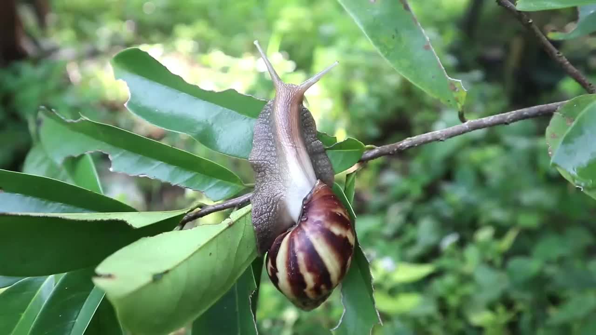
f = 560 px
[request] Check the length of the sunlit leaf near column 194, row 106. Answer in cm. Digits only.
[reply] 11.3
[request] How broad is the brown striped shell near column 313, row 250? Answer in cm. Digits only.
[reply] 3.3
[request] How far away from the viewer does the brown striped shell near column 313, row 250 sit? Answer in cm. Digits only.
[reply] 23.7
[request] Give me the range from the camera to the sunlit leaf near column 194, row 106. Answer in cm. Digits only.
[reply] 25.8
